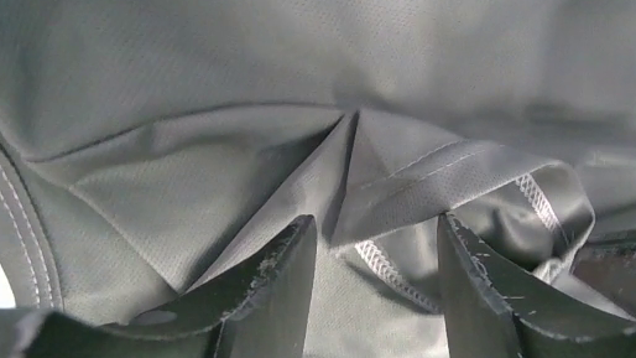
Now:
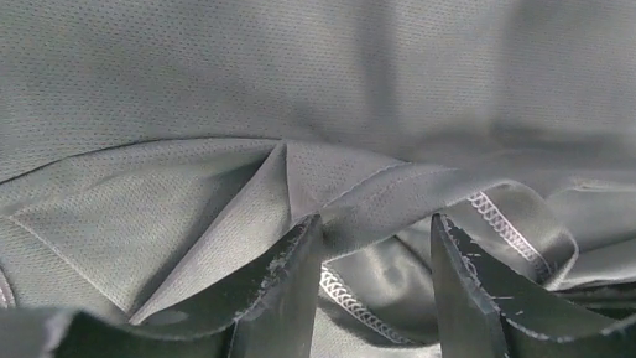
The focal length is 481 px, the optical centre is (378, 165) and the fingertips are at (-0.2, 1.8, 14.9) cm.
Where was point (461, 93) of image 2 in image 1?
[506, 70]
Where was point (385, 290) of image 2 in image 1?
[427, 262]
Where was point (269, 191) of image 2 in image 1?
[334, 161]
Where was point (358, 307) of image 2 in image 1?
[398, 280]
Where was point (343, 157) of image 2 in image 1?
[408, 129]
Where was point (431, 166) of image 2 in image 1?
[486, 143]
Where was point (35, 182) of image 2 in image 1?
[104, 150]
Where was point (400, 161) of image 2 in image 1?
[460, 137]
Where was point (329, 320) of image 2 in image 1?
[372, 293]
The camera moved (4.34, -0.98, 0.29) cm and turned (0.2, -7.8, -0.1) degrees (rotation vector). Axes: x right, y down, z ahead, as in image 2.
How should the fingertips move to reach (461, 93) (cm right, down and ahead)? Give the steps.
Same point in image 1: (506, 70)
Lens distortion: small
Corrected for the turn = (506, 70) rotated by (-0.2, 7.8, 0.1) degrees = (579, 68)
Parallax in x = 579 - 461 = 118 px
Pixels from centre = 579 - 378 = 201 px
Depth = (focal length * move right - pixels from centre * move ahead) / parallax = (481 * 4.34 - 201 * 0.29) / 118 = (2087.54 - 58.29) / 118 = 2029.25 / 118 = 17.2 cm
Right of the camera = (x - centre x) * depth / focal length = (461 - 378) * 17.2 / 481 = 3.0 cm
Down from the camera = (y - centre y) * depth / focal length = (93 - 165) * 17.2 / 481 = -2.6 cm
From the fingertips = (right, down, depth) - fingertips = (3.0, -2.6, 17.2) - (-0.2, 1.8, 14.9) = (3.2, -4.4, 2.3) cm
Would the fingertips close on that exact spot? no
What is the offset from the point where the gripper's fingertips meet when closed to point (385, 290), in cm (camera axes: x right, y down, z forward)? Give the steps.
Same point in image 1: (427, 262)
Lens distortion: small
Corrected for the turn = (427, 262) rotated by (-0.2, 7.8, 0.1) degrees = (494, 266)
Parallax in x = 494 - 385 = 109 px
Pixels from centre = 494 - 378 = 116 px
Depth = (focal length * move right - pixels from centre * move ahead) / parallax = (481 * 4.34 - 116 * 0.29) / 109 = (2087.54 - 33.64) / 109 = 2053.9 / 109 = 18.8 cm
Right of the camera = (x - centre x) * depth / focal length = (385 - 378) * 18.8 / 481 = 0.3 cm
Down from the camera = (y - centre y) * depth / focal length = (290 - 165) * 18.8 / 481 = 4.9 cm
From the fingertips = (right, down, depth) - fingertips = (0.3, 4.9, 18.8) - (-0.2, 1.8, 14.9) = (0.5, 3.1, 3.9) cm
Would the fingertips close on that exact spot? no
